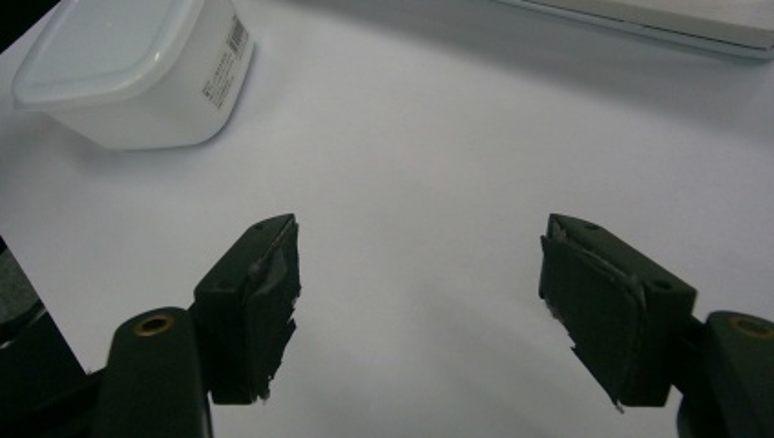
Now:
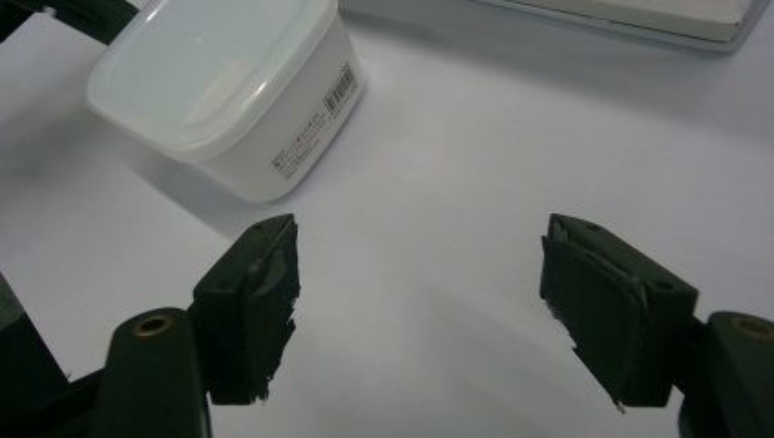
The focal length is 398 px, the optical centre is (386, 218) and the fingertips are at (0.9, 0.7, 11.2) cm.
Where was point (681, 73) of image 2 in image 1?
[714, 81]
